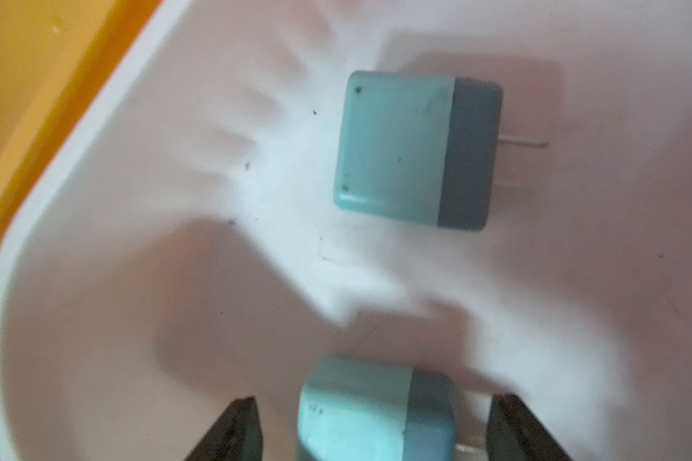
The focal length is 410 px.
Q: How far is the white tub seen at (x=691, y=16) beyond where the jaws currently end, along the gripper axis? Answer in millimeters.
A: 77 mm
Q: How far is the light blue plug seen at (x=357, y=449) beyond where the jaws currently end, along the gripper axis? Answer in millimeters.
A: 11 mm
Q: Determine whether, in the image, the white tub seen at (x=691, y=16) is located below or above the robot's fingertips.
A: Above
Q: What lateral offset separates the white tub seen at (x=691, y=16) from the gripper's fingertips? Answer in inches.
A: Right by 3.9 in
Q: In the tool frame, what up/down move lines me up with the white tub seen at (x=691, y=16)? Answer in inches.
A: Up by 2.9 in
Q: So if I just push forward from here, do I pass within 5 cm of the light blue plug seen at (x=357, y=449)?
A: Yes
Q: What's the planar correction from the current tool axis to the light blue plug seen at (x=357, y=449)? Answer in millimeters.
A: Left by 5 mm; down by 27 mm
